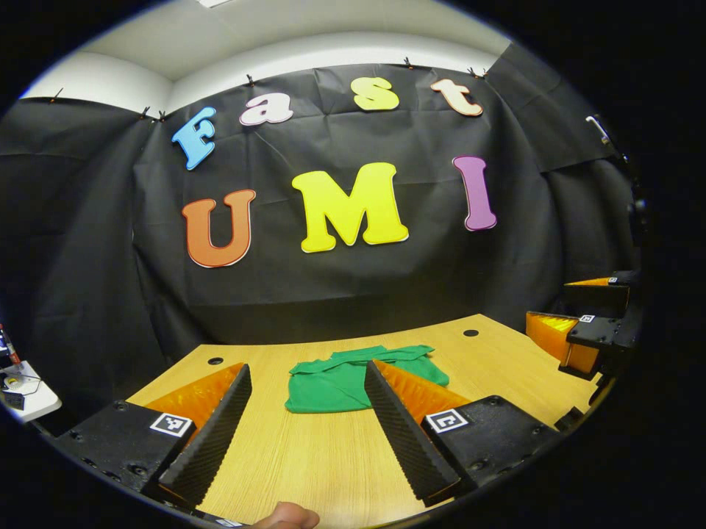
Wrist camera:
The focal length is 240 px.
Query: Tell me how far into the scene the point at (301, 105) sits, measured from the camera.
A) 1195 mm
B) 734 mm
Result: B
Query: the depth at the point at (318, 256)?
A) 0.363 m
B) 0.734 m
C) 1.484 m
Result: B
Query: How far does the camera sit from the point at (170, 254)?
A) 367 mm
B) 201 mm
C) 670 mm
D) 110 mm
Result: C
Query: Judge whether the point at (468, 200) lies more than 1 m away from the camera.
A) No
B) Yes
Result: A
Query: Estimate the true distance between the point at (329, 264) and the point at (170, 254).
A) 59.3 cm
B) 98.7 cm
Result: A
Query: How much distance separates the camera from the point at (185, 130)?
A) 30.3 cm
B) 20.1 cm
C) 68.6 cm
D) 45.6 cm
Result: C
